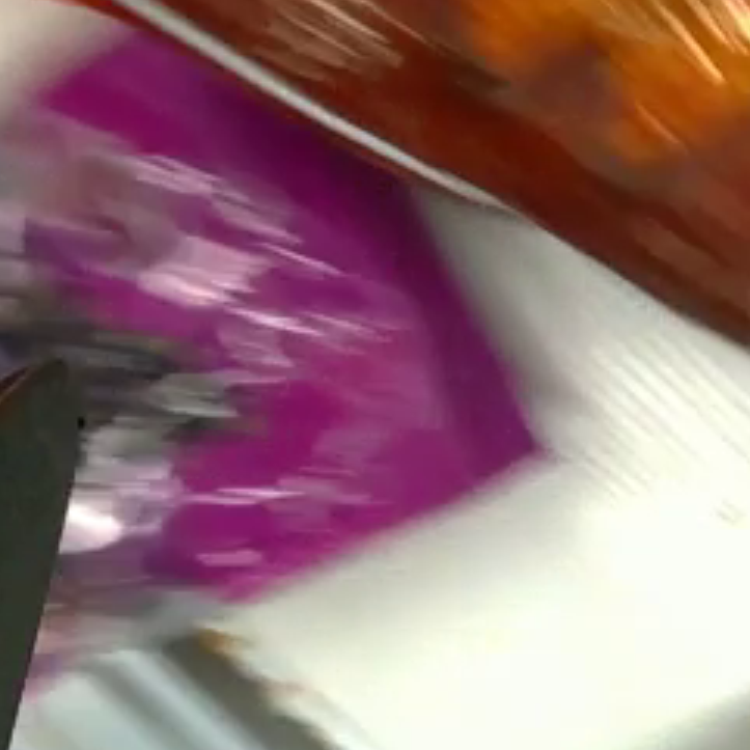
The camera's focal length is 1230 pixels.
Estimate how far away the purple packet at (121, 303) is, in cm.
27.0
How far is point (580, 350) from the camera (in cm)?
30.3
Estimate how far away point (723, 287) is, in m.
0.281
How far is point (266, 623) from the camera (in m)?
0.336
